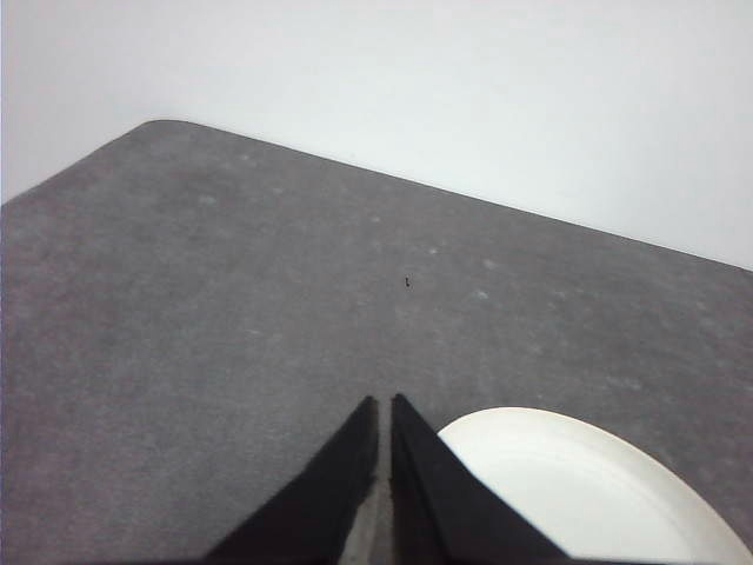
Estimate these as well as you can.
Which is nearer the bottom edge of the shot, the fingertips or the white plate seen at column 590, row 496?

The white plate seen at column 590, row 496.

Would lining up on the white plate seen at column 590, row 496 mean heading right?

Yes.

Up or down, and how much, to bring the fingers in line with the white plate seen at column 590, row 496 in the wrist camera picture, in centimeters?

17 down

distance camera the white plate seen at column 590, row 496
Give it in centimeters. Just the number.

34

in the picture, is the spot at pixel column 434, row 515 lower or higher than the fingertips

Lower.

